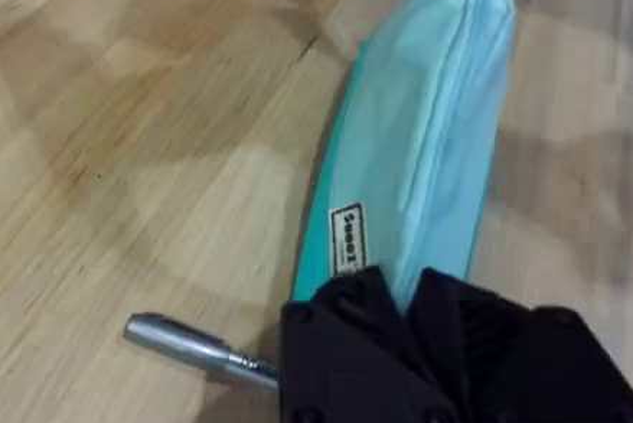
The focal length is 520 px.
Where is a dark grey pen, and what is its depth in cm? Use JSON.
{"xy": [198, 347], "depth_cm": 22.0}
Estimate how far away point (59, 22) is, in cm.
29.5
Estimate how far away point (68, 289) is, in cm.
22.8
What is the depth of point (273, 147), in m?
0.296
